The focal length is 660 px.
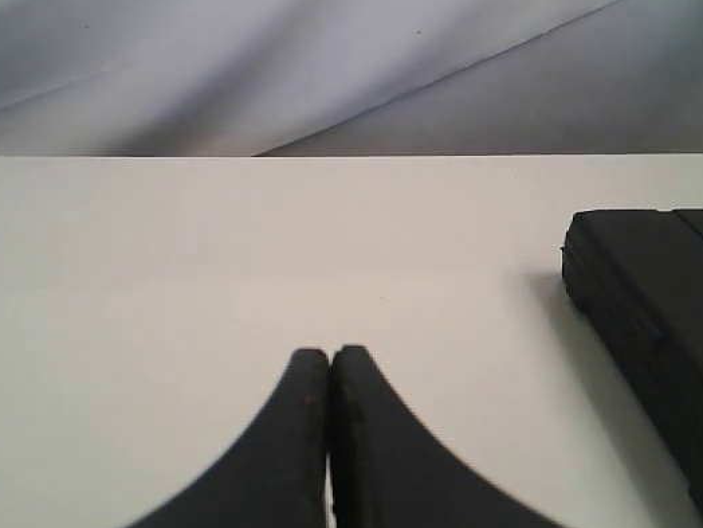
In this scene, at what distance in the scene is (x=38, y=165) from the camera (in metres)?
0.65

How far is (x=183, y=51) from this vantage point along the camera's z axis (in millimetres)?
851

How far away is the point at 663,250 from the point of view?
1.389 feet

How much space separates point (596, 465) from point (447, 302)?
0.15 m

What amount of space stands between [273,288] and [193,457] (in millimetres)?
160

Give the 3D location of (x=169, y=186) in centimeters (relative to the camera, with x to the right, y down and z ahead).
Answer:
(-17.3, -7.4, 61.9)

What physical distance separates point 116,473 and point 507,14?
0.77 metres

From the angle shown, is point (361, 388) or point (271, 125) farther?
point (271, 125)

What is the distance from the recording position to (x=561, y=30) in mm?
902

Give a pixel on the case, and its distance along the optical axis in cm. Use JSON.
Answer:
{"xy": [683, 317], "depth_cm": 36.3}

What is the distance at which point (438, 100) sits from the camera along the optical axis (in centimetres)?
94.4

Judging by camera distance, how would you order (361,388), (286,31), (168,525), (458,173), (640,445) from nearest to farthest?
(168,525)
(361,388)
(640,445)
(458,173)
(286,31)

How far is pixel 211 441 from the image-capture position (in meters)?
0.35

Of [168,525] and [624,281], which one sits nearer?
[168,525]

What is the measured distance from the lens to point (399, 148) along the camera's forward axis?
0.98 metres

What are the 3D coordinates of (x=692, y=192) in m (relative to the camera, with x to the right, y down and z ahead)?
(0.320, -0.067, 0.638)

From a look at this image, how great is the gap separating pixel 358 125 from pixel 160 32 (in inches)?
11.75

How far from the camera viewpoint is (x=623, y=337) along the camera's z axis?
398 millimetres
